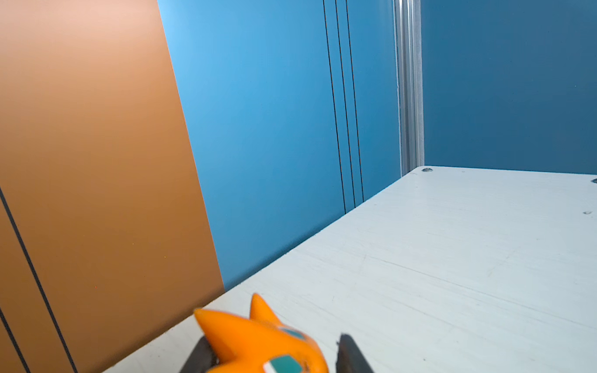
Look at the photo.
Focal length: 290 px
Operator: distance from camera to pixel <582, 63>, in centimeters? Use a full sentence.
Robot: Pixel <582, 63> lies at roughly 55.8cm from the camera.
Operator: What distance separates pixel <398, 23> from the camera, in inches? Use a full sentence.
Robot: Seen from the camera, pixel <398, 23> lies at a depth of 28.0in.
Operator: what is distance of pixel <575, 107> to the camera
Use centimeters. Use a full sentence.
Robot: Pixel <575, 107> lies at roughly 58.2cm from the camera.
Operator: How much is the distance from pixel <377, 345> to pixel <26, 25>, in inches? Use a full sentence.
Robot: The actual distance between pixel <377, 345> and pixel <26, 25> is close to 15.3in.
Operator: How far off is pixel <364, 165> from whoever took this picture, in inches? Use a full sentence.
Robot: Pixel <364, 165> has a depth from the camera of 27.7in.
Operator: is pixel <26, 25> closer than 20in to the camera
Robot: Yes
